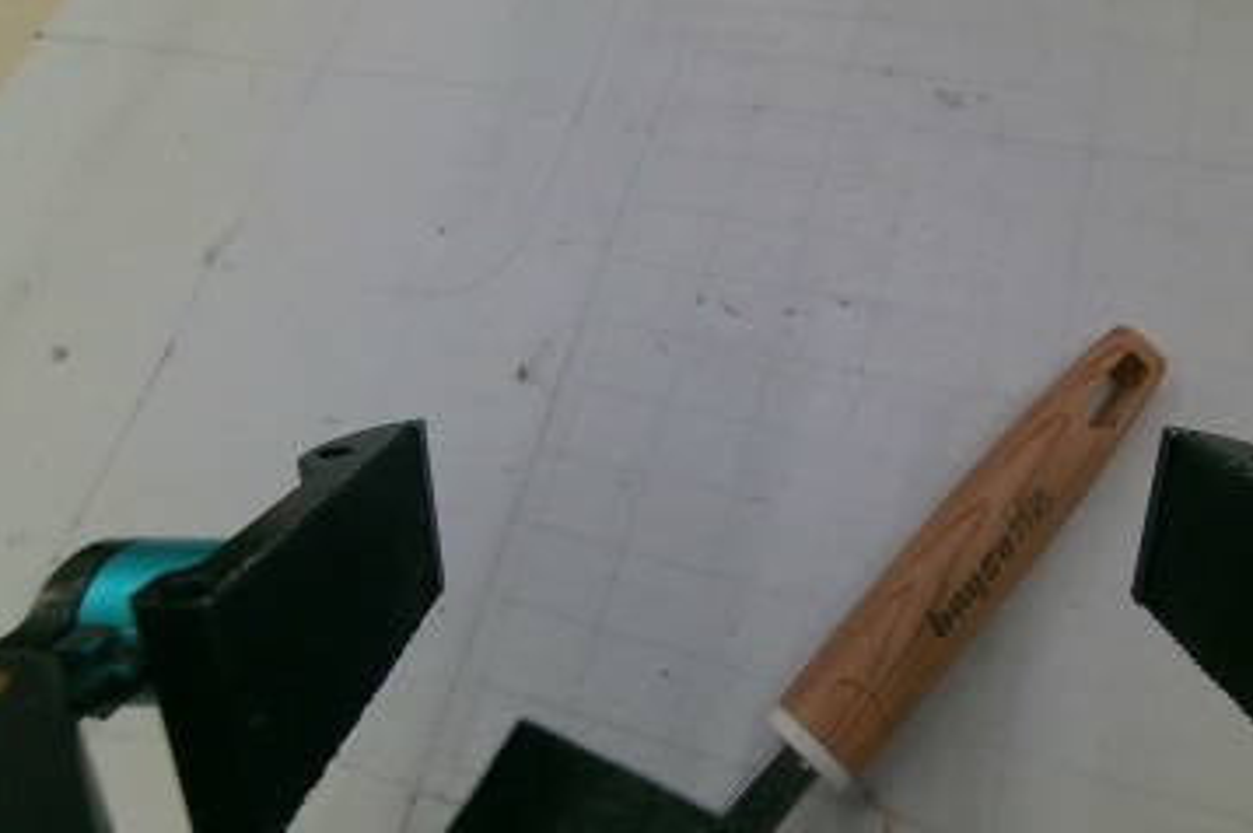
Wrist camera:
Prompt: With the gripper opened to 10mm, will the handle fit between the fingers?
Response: no

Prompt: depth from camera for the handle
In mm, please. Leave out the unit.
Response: 155

